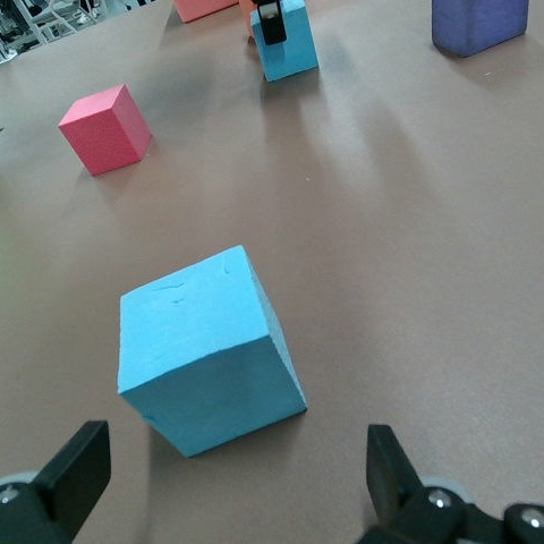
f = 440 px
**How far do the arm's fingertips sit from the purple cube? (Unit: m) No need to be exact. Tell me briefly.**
The distance from the fingertips to the purple cube is 0.39 meters.

